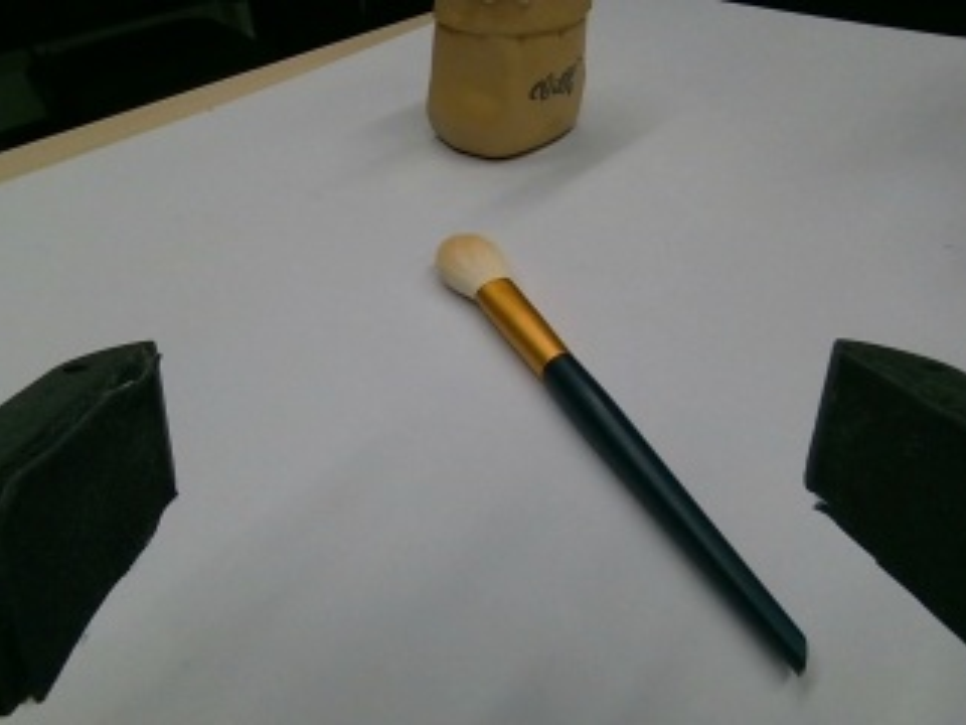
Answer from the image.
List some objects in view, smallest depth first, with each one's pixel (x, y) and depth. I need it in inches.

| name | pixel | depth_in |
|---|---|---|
| makeup brush | [472, 267] | 9.5 |
| tan container | [508, 77] | 12.1 |

